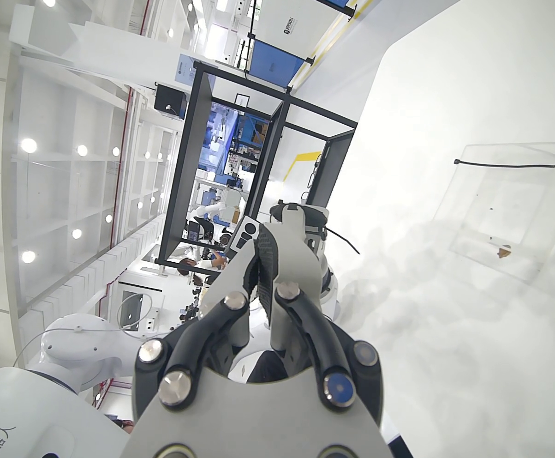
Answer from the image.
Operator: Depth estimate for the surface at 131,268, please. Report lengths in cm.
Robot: 437 cm
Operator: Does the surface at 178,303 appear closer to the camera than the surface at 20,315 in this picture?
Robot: nope
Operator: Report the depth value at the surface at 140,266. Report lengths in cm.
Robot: 451 cm
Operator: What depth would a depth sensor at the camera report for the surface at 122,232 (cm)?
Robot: 418 cm
